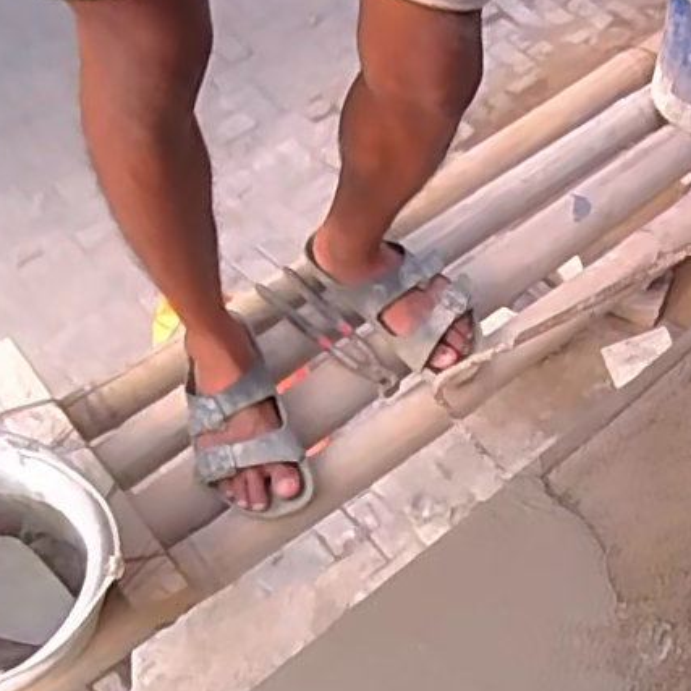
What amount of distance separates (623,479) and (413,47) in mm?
347

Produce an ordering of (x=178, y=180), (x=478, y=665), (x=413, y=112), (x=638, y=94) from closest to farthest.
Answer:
(x=478, y=665) → (x=413, y=112) → (x=178, y=180) → (x=638, y=94)

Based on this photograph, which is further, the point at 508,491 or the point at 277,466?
the point at 277,466

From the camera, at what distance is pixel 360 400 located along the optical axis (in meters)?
1.043

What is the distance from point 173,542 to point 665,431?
0.616 meters

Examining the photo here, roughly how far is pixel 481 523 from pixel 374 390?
0.613 metres

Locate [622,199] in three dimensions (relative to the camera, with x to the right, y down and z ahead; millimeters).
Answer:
(366, -187, 1199)

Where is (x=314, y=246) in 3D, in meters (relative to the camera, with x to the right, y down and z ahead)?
(-0.030, -0.108, 1.100)

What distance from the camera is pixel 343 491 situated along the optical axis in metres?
0.975

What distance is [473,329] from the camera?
104.4 centimetres

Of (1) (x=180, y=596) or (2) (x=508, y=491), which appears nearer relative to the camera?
(2) (x=508, y=491)

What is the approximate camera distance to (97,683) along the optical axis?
0.926 meters

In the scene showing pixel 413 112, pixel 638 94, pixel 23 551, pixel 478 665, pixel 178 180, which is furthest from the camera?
pixel 638 94

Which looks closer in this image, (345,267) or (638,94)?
(345,267)

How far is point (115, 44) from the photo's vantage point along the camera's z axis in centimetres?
69.6

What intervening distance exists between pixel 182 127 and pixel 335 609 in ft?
6.264

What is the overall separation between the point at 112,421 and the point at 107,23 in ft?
1.616

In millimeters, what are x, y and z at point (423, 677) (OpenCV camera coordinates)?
(35, 149, 393)

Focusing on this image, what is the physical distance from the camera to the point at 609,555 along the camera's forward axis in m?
0.419

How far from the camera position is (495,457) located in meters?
2.552

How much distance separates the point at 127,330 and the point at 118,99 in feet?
7.353

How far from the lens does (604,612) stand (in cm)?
40.2

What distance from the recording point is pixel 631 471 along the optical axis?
1.469 feet
